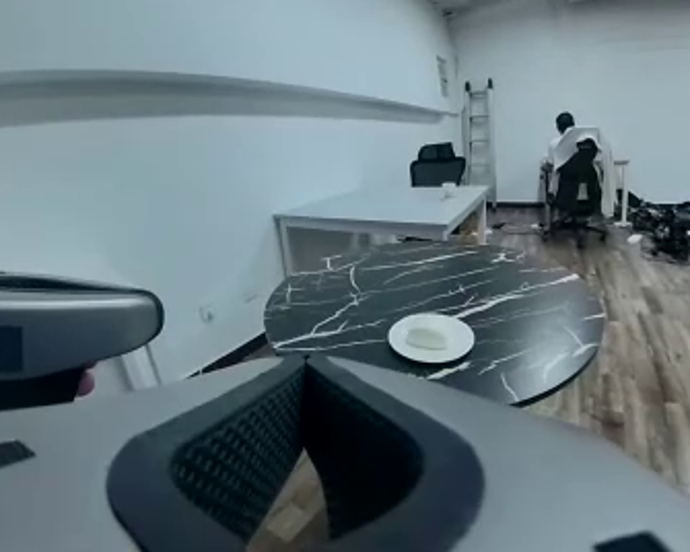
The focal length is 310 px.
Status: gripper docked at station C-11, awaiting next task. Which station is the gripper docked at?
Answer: The gripper is docked at station C-11.
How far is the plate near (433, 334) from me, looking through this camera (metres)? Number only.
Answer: 0.55
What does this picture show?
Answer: A gripper's-eye view of a white-walled room with a round dark marble-patterned table holding a plate, a rectangular desk, a ladder, and a person sitting in a chair with their back to the camera.
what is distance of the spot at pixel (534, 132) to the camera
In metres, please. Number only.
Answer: 3.60
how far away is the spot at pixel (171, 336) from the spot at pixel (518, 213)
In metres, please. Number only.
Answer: 4.17
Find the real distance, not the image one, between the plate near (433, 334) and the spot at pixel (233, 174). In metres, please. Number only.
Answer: 1.32
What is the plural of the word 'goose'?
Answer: Geese
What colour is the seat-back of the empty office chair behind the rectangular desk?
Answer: Black
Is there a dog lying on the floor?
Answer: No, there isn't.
